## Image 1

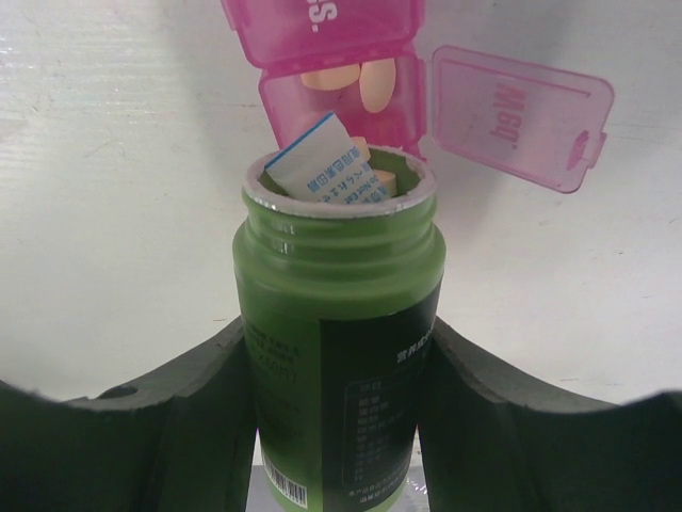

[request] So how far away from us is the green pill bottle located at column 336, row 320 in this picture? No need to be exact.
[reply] 8 centimetres
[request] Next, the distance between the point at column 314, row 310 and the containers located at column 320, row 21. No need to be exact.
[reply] 6 centimetres
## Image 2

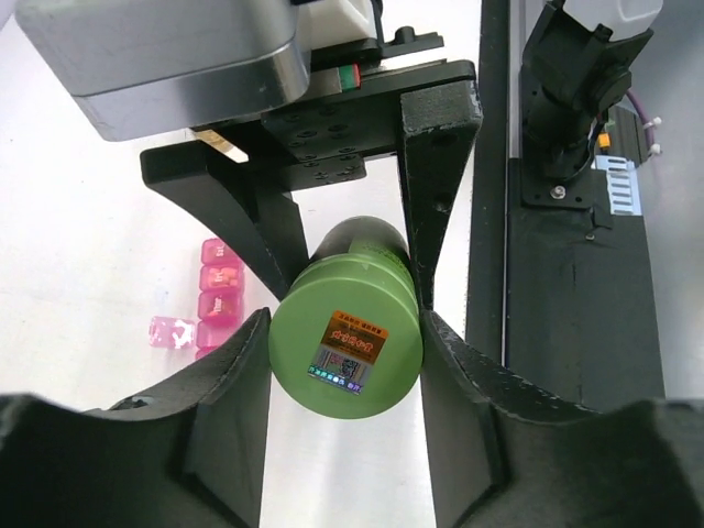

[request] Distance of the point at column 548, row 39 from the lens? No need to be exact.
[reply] 36 centimetres
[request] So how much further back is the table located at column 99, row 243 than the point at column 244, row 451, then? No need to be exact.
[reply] 37 centimetres
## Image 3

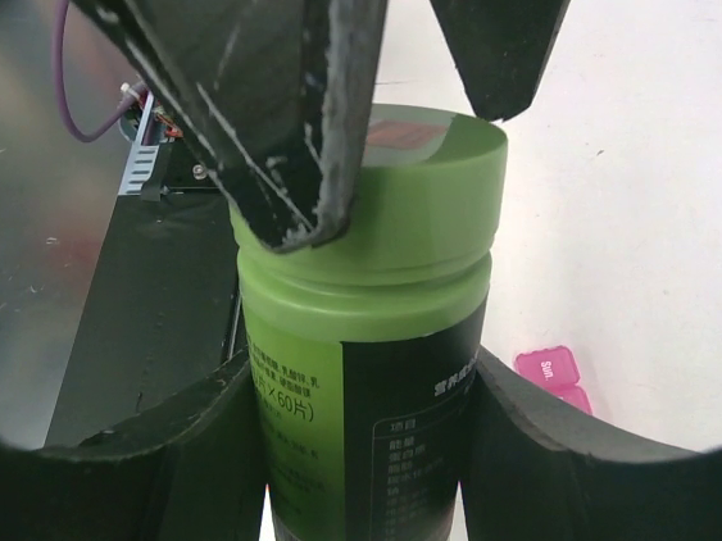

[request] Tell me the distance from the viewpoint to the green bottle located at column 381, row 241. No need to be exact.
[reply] 8 centimetres
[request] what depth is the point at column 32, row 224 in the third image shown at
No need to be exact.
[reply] 46 centimetres
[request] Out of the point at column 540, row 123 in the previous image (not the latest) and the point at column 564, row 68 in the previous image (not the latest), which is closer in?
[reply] the point at column 564, row 68 in the previous image (not the latest)
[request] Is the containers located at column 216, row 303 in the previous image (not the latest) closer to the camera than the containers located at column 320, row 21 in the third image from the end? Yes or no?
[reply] no
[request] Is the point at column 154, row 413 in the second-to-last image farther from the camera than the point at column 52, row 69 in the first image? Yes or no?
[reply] no
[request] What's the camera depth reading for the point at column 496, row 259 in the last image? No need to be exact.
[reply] 40 centimetres
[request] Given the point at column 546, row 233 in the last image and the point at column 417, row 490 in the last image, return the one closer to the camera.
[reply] the point at column 417, row 490 in the last image
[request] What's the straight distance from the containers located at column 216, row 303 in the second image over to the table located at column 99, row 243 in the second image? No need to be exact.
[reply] 17 centimetres
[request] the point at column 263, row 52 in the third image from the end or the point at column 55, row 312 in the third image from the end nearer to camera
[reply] the point at column 263, row 52 in the third image from the end
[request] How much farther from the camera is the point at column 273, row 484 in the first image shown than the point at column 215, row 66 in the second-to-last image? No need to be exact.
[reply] 5 centimetres
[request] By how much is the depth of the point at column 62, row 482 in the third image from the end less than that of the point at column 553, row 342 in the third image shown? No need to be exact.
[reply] 33 centimetres
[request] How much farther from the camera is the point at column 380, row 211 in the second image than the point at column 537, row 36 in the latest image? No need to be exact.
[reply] 35 centimetres
